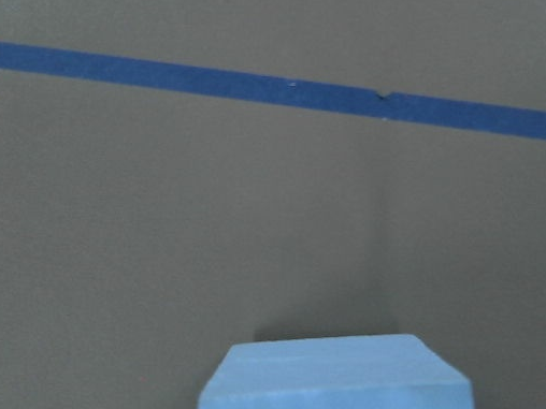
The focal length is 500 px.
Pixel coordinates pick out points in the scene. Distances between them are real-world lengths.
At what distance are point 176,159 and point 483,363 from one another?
12.9 cm

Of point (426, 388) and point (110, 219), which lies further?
point (110, 219)

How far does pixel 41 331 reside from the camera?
0.601 feet

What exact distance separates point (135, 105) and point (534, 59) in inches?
5.65

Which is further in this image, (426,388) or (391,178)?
(391,178)

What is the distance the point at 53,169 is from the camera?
0.19 meters

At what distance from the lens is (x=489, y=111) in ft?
0.56

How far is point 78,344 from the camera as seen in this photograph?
0.596 feet

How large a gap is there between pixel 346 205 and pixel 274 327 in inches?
1.97

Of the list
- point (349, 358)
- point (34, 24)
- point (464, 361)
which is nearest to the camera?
point (349, 358)

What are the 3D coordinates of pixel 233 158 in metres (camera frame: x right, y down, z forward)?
(-0.014, -0.017, 0.180)

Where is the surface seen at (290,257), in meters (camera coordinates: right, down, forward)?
(0.006, 0.019, 0.176)

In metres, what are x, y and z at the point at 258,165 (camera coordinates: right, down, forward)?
(-0.005, -0.014, 0.179)

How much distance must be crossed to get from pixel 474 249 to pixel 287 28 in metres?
0.10

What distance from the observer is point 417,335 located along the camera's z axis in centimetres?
17.0

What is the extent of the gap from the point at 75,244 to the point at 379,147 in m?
0.12

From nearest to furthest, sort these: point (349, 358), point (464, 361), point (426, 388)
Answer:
point (426, 388), point (349, 358), point (464, 361)

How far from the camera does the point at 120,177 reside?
0.18 m

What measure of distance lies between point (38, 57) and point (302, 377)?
15.2 centimetres

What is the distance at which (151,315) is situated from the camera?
0.590 ft

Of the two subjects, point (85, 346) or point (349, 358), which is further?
point (85, 346)

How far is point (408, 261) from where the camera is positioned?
0.17 meters

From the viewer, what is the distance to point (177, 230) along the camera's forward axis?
181mm
